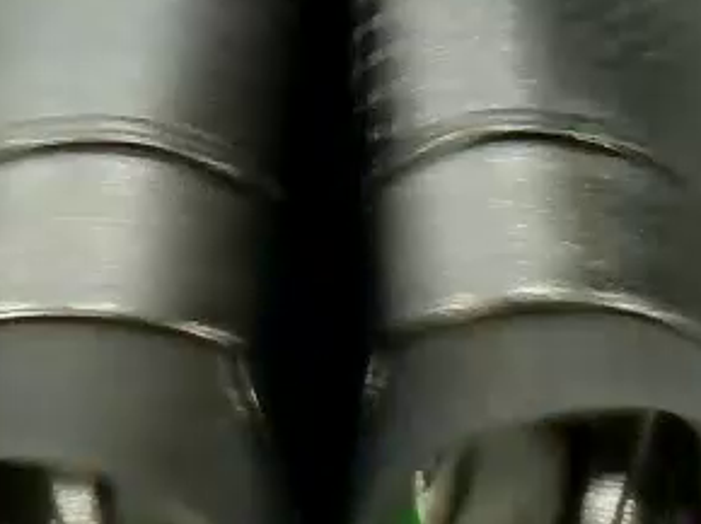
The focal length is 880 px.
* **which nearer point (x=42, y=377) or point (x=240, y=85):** point (x=42, y=377)
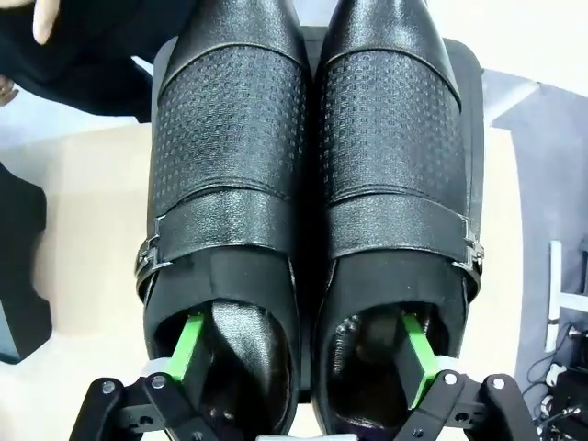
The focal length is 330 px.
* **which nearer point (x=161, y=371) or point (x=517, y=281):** point (x=161, y=371)
